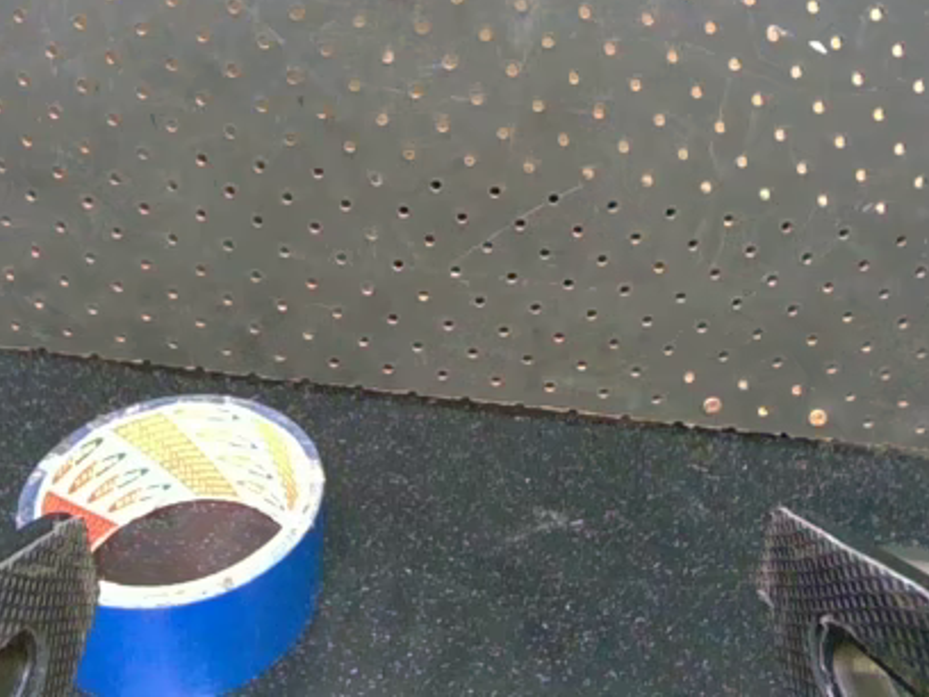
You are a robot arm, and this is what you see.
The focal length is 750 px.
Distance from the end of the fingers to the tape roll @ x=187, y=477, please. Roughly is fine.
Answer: Approximately 21 cm.
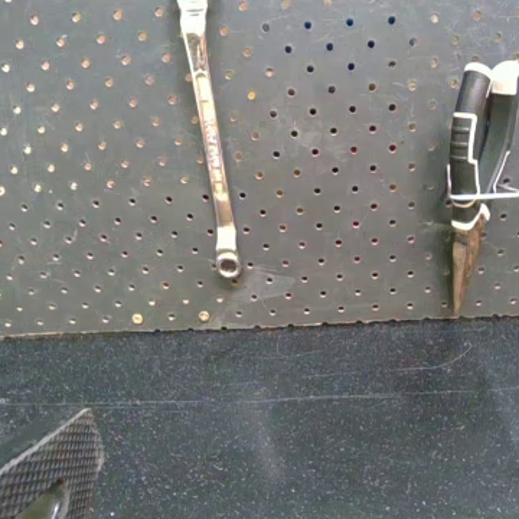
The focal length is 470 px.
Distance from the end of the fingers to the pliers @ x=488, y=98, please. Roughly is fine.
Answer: Approximately 26 cm.
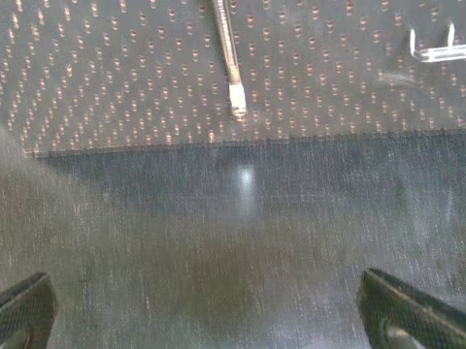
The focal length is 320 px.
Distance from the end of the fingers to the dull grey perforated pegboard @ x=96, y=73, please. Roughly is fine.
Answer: Approximately 28 cm.
